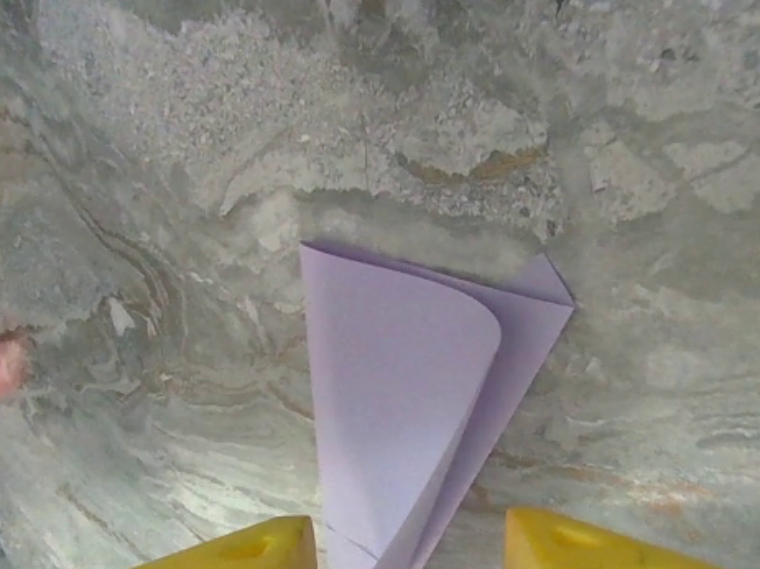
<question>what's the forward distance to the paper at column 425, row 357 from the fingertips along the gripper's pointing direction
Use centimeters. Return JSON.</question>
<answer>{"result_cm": 7.7}</answer>
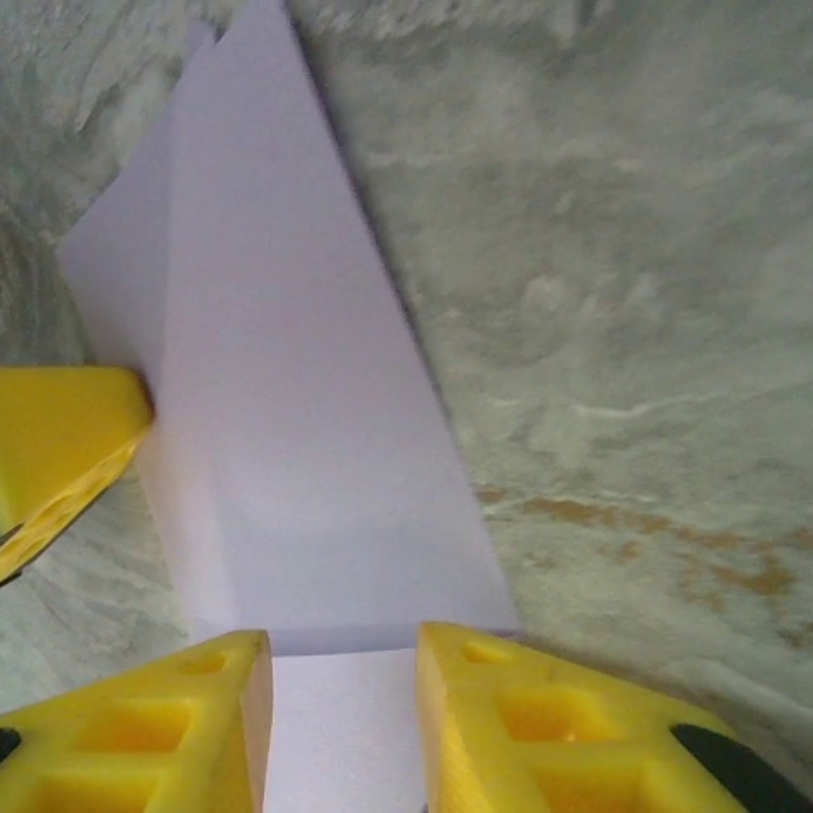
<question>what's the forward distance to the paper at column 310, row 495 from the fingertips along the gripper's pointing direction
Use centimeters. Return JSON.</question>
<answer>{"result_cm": 3.4}</answer>
